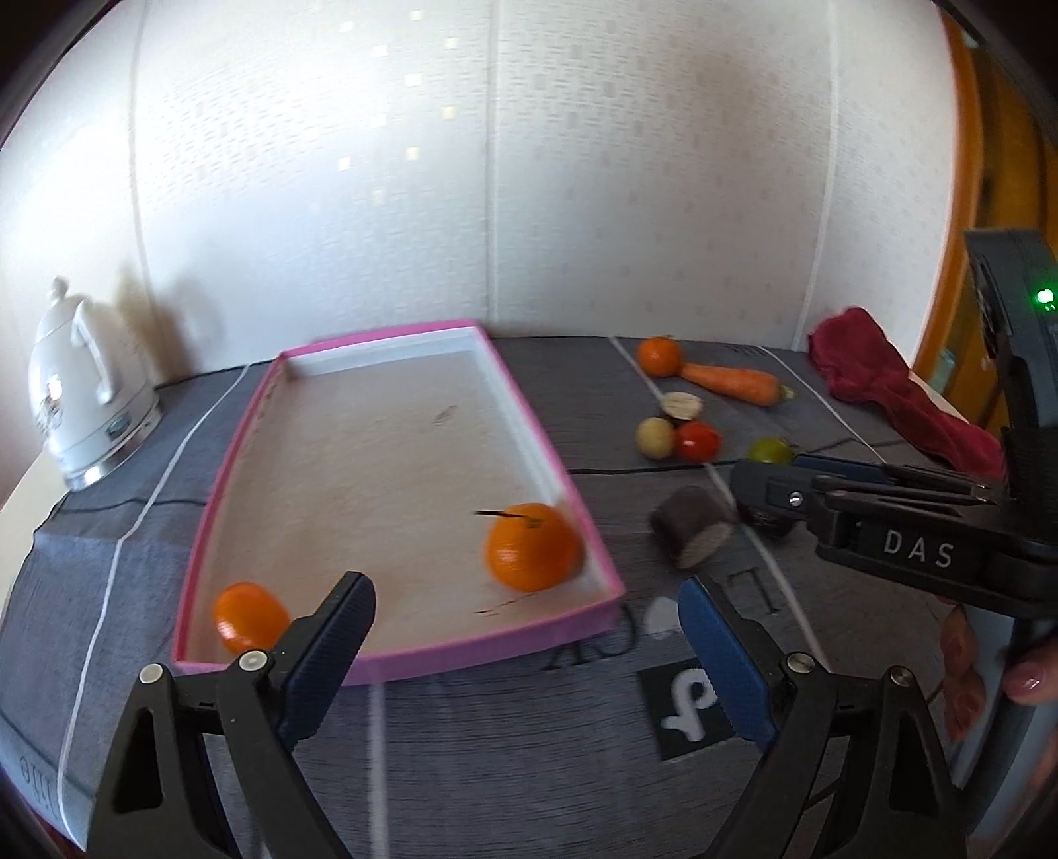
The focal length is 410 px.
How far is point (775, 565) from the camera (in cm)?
18.6
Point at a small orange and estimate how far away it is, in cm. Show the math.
Position in the image: (534, 550)
Opposite edges: (495, 577), (565, 519)
Apparent span = √((565 - 495)² + (577 - 519)²) = 91 px
Physical span ≈ 3.8 cm
Depth = focal length · physical span / apparent span = 410 · 3.8 / 91 = 17.1 cm
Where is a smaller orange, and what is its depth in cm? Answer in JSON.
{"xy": [659, 356], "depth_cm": 32.7}
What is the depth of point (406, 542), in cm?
19.6
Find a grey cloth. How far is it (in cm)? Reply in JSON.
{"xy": [537, 752], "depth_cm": 12.1}
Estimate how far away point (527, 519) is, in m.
0.167
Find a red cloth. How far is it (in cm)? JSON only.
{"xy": [861, 368], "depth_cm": 33.4}
